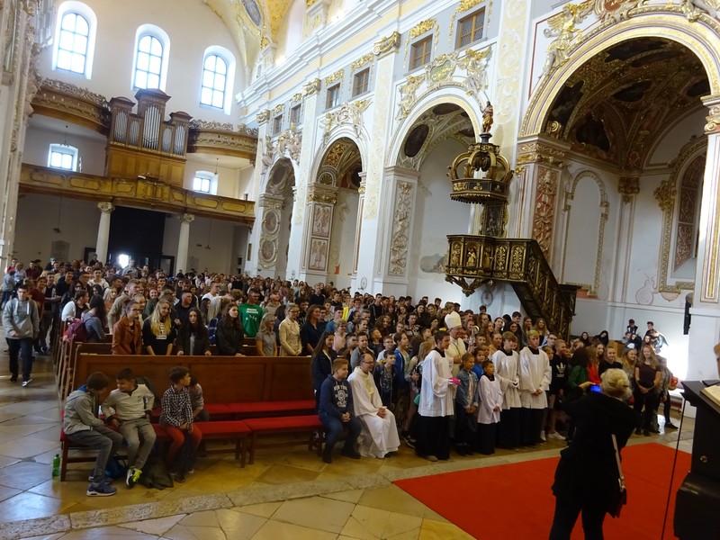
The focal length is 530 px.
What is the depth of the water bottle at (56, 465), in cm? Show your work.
Edges: (56, 454), (55, 477)
True span ≈ 20.5 cm
Apparent span = √((56 - 55)² + (477 - 454)²) = 23 px
Depth = focal length · true span / apparent span = 530 · 20.5 / 23 = 472.4 cm
